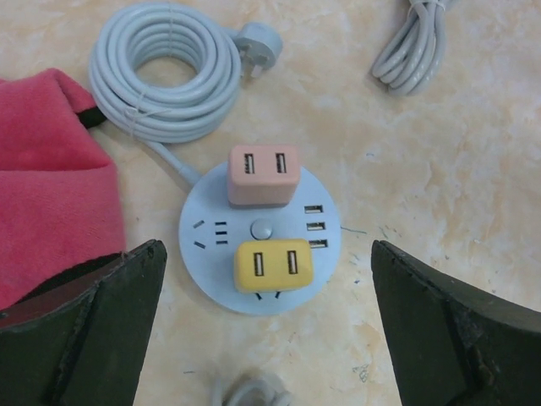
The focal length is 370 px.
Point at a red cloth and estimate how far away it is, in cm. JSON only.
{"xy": [13, 207], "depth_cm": 22.3}
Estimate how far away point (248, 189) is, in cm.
20.9
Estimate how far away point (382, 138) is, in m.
0.305
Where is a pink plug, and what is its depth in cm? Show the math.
Position in the image: (265, 167)
Edges: (227, 175), (300, 175)
Span in the image = 300 - 227 = 73 px
Actual span ≈ 4.1 cm
Distance from the camera = focal length · actual span / span in the image = 370 · 4.1 / 73 = 20.8 cm
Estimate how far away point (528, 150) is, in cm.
31.9
